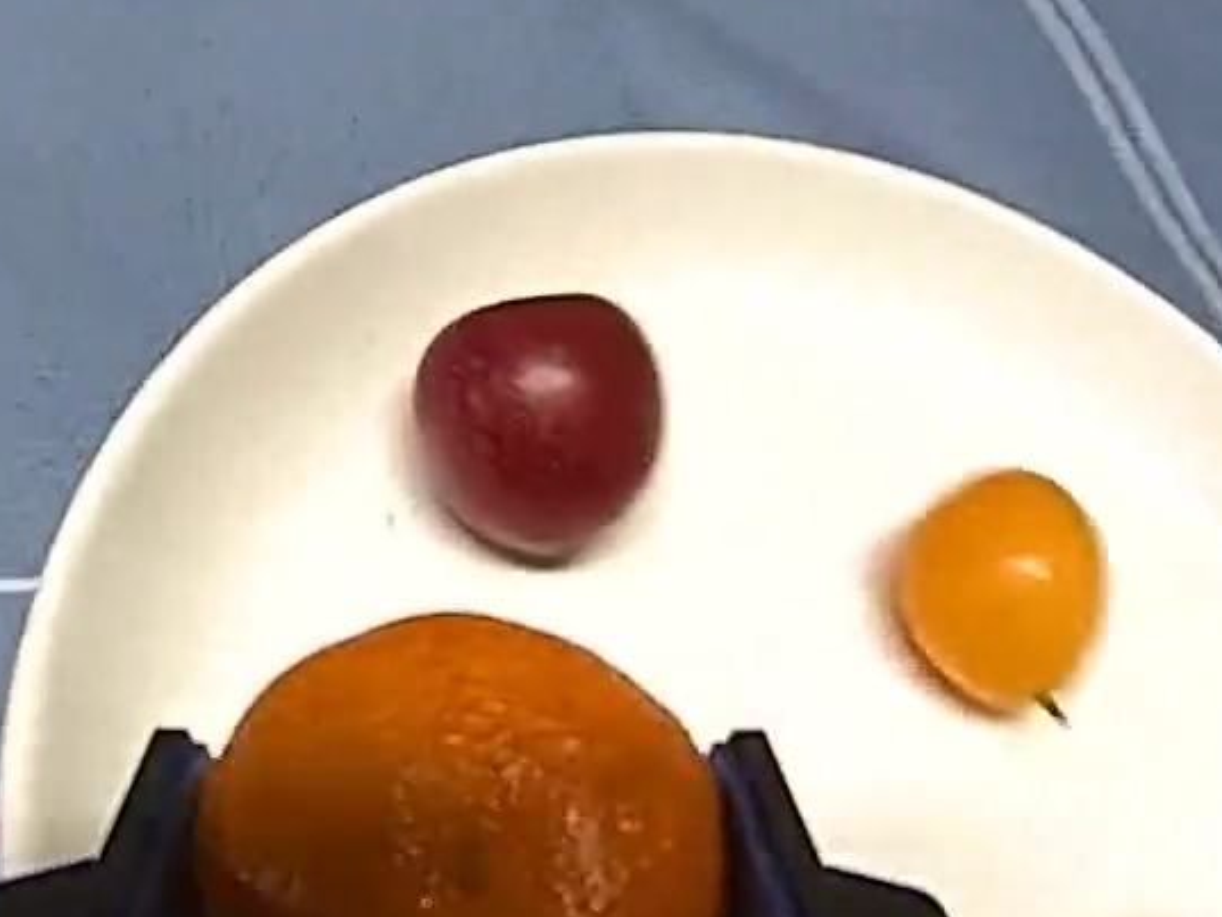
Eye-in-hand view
Query: If the dark red plum is handed over to where the small orange-yellow fruit at (1000, 583) sits, which way does it travel in the image, left or right?
[A] right [B] left
Result: A
Query: Would a rightward swipe starting at the dark red plum, as seen by the camera, head toward the small orange-yellow fruit at (1000, 583)?
[A] no [B] yes
Result: B
Query: Using screen coordinates where y increases downward, is the dy needed to move a cursor from the small orange-yellow fruit at (1000, 583) to the dark red plum positive or negative?
[A] negative [B] positive
Result: A
